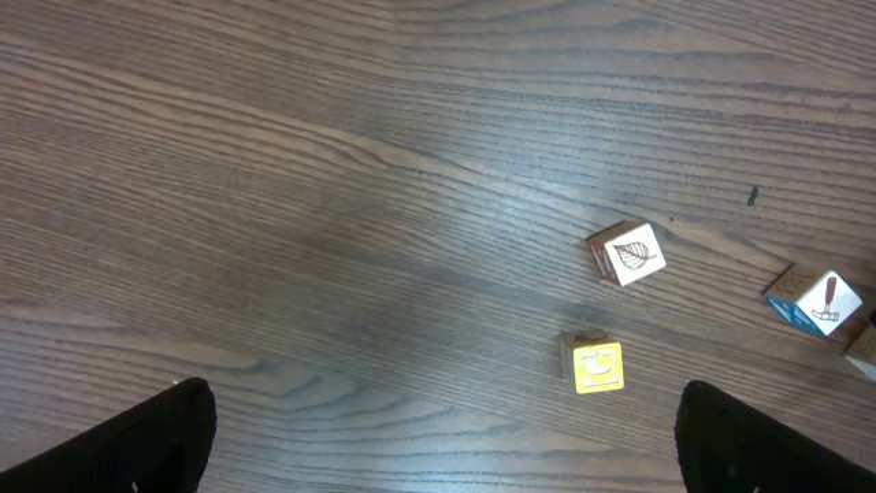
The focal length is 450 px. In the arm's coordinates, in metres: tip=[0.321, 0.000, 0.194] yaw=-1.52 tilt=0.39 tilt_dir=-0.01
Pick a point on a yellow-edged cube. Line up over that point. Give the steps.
Yellow-edged cube: at (591, 356)
Going straight down, the gripper lands at: (430, 278)
Gap right in the picture ≈ 0.099 m
Gap up in the picture ≈ -0.042 m
Picture right, in the arm's axes = (cos(yaw), sin(yaw)) = (cos(-1.52), sin(-1.52)) = (0.051, -0.999)
Picture up, in the arm's axes = (-sin(yaw), cos(yaw)) = (0.999, 0.051)
Move = gap right × picture right + gap up × picture up = 0.099 × (0.051, -0.999) + (-0.042) × (0.999, 0.051) = (-0.037, -0.101) m
Target = tip + move = (0.321, 0.000) + (-0.037, -0.101) = (0.284, -0.101) m
Length of the move = √((-0.037)² + (-0.101)²) = 0.108 m
Lined up before moving (within 0.02 m)? 0.108 ≥ 0.02, so no
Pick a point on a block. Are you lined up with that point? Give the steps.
Block: at (624, 247)
Going straight down, the gripper lands at: (430, 278)
Gap right in the picture ≈ 0.117 m
Gap up in the picture ≈ 0.024 m
Picture right, in the arm's axes = (cos(yaw), sin(yaw)) = (cos(-1.52), sin(-1.52)) = (0.051, -0.999)
Picture up, in the arm's axes = (-sin(yaw), cos(yaw)) = (0.999, 0.051)
Move = gap right × picture right + gap up × picture up = 0.117 × (0.051, -0.999) + 0.024 × (0.999, 0.051) = (0.030, -0.116) m
Target = tip + move = (0.321, 0.000) + (0.030, -0.116) = (0.351, -0.116) m
Length of the move = √(0.030² + (-0.116)²) = 0.120 m
Lined up (within 0.02 m)? 0.120 ≥ 0.02, so no
